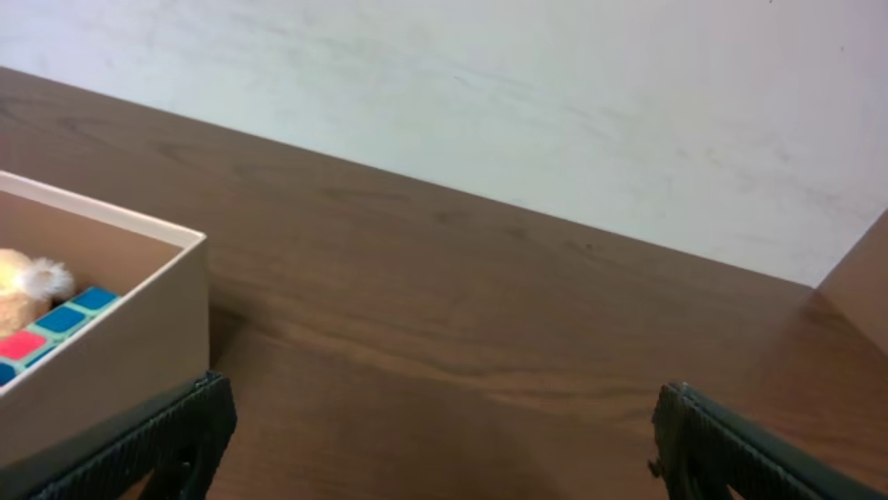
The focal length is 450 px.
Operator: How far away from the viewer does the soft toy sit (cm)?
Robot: about 23.0 cm
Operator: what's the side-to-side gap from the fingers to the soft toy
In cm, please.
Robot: left: 20.9 cm
